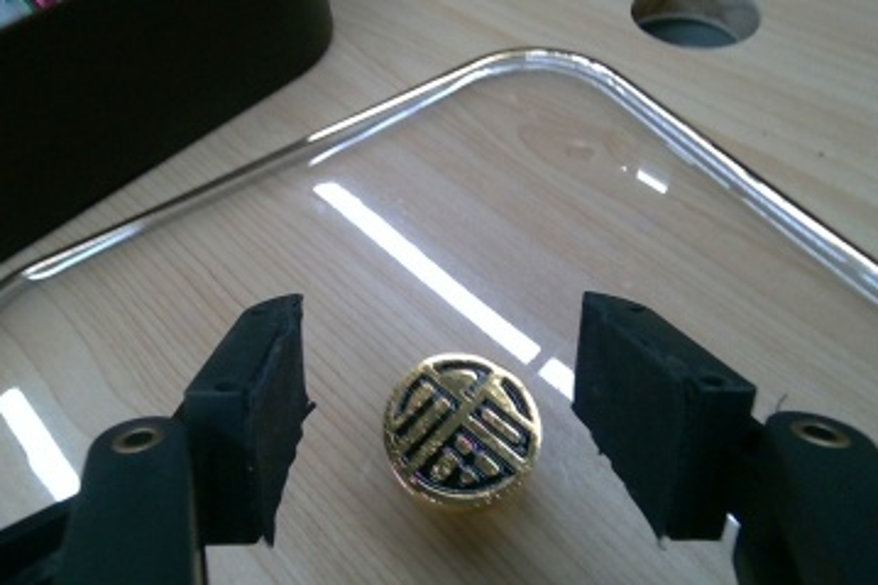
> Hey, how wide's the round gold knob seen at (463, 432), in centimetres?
3.2
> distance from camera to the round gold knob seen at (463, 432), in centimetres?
10.9
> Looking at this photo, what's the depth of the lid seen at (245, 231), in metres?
0.182
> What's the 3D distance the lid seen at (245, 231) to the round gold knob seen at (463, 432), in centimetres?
10.9
